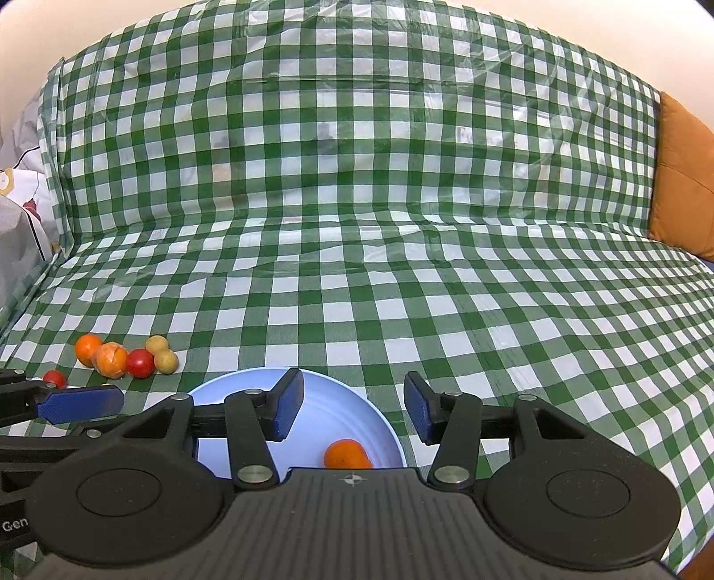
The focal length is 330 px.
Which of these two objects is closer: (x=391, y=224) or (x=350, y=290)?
(x=350, y=290)

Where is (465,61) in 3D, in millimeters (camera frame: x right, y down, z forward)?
(200, -428, 467)

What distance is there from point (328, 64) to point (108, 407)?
1.830 feet

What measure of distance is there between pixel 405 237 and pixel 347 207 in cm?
13.4

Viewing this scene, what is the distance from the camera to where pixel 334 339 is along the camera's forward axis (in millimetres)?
347

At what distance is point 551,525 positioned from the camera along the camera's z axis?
0.038m

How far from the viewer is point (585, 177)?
567mm

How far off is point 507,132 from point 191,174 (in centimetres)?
58.0

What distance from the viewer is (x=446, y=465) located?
60mm

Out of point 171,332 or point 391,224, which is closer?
point 171,332

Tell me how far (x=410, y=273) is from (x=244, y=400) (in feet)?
1.207

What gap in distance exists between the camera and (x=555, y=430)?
0.072m

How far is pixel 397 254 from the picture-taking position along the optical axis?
1.543ft

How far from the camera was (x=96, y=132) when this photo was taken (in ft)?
1.373

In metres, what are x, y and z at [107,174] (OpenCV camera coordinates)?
(-0.456, -0.229, 0.461)

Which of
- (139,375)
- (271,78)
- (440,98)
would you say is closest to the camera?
(139,375)

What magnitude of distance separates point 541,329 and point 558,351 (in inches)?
1.47

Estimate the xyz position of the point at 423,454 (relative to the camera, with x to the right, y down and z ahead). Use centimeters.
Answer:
(5.5, 12.5, 24.4)

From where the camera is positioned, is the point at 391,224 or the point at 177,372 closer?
the point at 177,372

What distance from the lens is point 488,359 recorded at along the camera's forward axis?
32.7 cm

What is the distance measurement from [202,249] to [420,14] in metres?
0.559

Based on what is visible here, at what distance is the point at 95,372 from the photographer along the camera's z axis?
0.937 feet

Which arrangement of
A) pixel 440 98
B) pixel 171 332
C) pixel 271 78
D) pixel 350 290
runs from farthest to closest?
pixel 440 98, pixel 271 78, pixel 350 290, pixel 171 332
